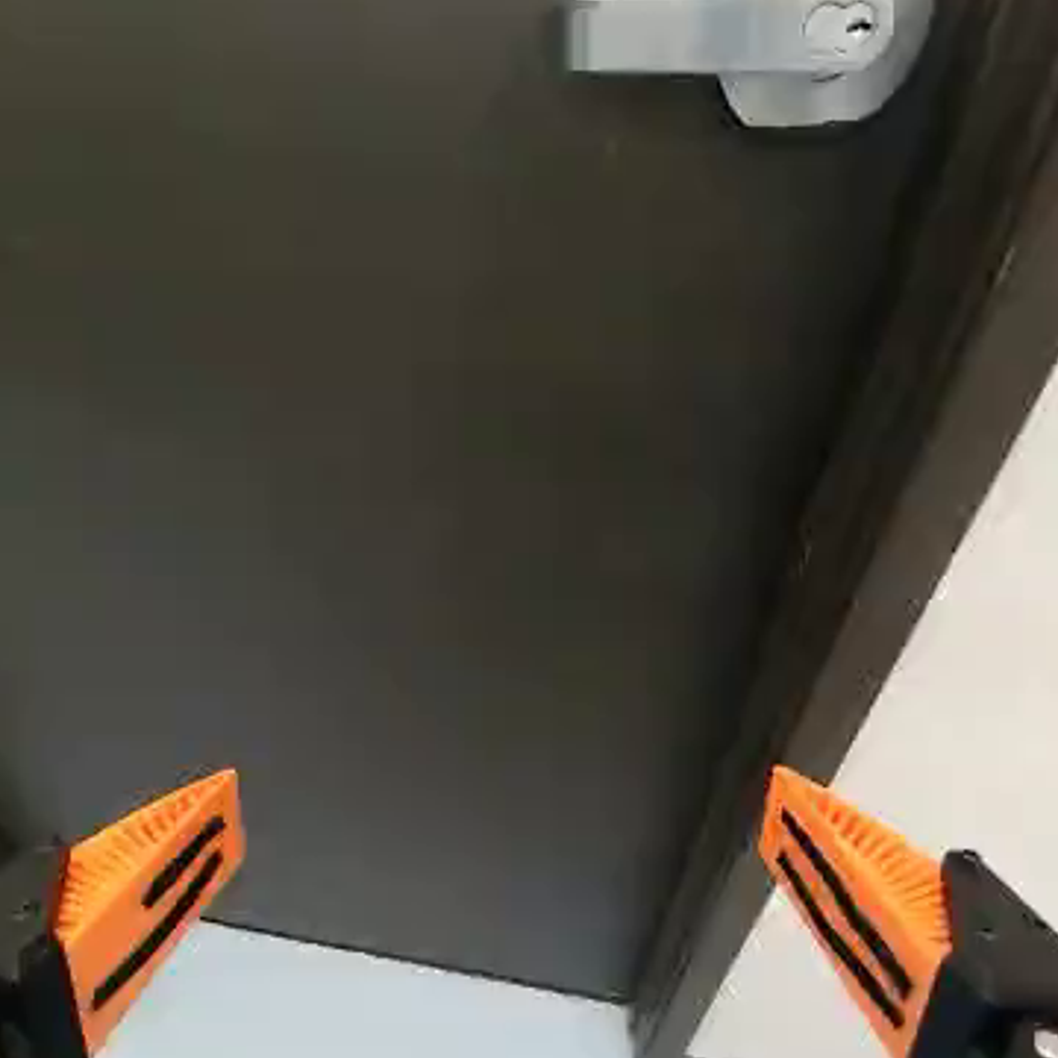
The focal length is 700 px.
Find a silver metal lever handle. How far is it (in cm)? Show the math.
Location: (671, 33)
Opposite edges: (565, 11), (933, 11)
Span in the image = 933 − 565 = 368 px
Actual span ≈ 14.1 cm
Depth = focal length × actual span ÷ span in the image = 700 × 14.1 ÷ 368 = 26.8 cm
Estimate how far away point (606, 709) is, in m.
0.57
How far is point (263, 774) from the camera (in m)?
0.72
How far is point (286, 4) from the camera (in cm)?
32.9
